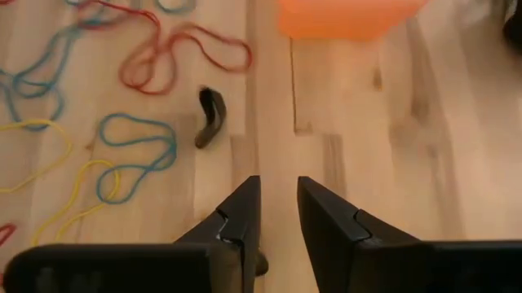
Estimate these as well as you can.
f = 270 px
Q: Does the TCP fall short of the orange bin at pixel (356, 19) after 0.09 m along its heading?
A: Yes
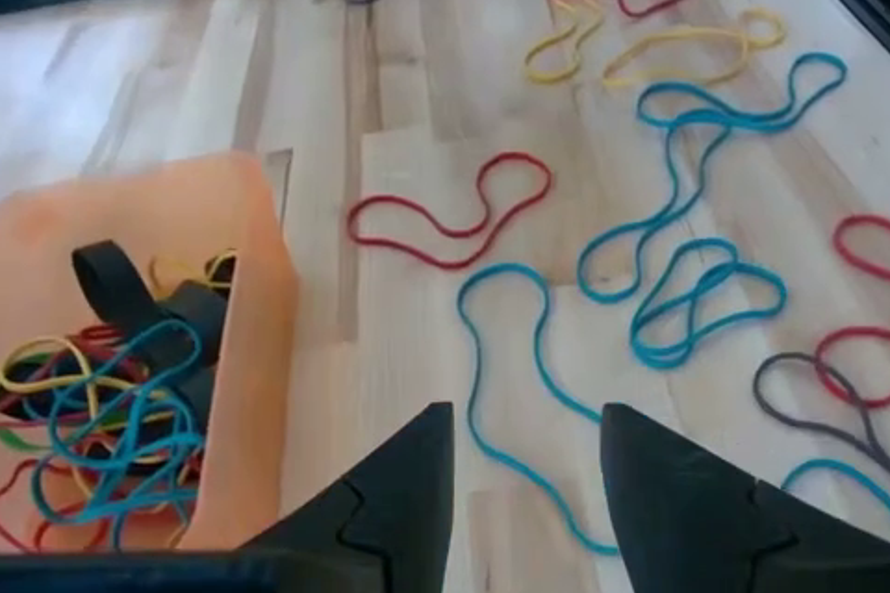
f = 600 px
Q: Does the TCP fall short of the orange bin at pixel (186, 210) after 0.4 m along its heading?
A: No
